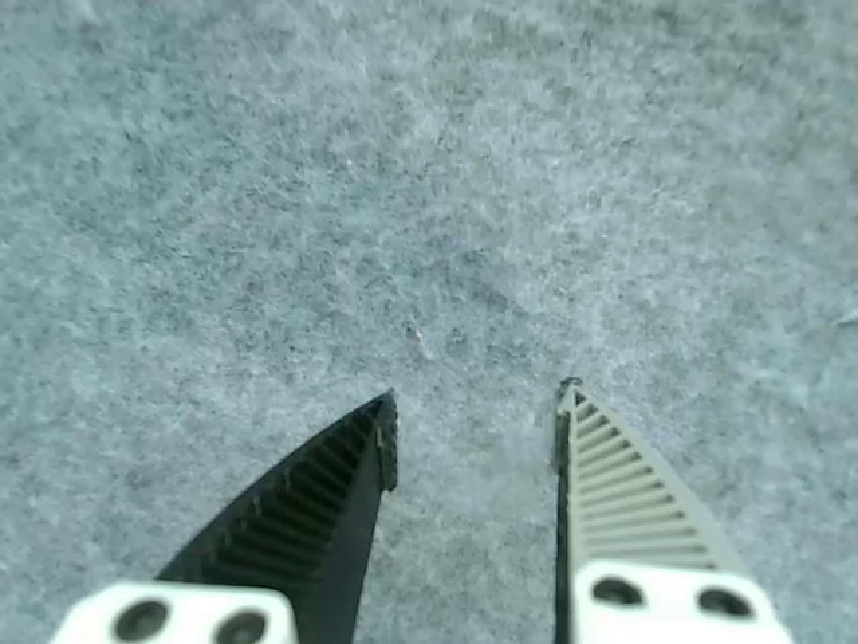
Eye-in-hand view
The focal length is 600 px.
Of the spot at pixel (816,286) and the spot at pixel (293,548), the spot at pixel (816,286) is lower.
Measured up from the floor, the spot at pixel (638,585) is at 6.5 centimetres.
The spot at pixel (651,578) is 6.4 centimetres above the floor.
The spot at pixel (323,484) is 4.1 centimetres above the floor.
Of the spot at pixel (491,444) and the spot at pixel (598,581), the spot at pixel (491,444) is lower.
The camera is 13.6 centimetres above the floor.
